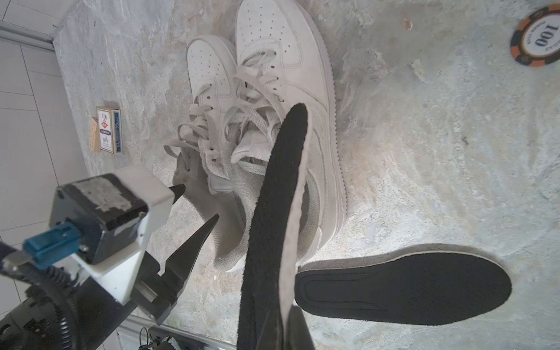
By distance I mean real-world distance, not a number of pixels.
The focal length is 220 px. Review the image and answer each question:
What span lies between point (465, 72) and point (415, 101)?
0.143 ft

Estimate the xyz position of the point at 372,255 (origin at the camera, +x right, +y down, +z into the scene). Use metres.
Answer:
(0.115, 0.094, 0.271)

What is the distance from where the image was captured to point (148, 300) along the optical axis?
18.0 centimetres

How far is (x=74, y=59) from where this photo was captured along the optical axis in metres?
0.582

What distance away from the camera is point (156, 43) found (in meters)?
0.420

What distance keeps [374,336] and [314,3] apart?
394 mm

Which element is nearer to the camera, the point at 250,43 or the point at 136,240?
the point at 136,240

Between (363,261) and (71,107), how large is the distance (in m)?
0.804

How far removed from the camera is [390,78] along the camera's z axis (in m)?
0.241

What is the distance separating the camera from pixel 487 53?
0.202 m

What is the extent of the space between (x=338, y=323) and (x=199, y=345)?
337mm

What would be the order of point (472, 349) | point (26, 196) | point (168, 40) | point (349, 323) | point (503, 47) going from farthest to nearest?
point (26, 196)
point (168, 40)
point (349, 323)
point (472, 349)
point (503, 47)

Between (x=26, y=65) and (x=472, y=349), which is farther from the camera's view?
(x=26, y=65)

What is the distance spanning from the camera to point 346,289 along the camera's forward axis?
28.7 centimetres

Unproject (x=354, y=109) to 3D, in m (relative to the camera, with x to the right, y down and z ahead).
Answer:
(0.086, -0.070, 0.263)

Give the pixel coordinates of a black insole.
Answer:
(274, 203)

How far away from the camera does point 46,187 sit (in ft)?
2.007

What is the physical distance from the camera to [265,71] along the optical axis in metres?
0.236
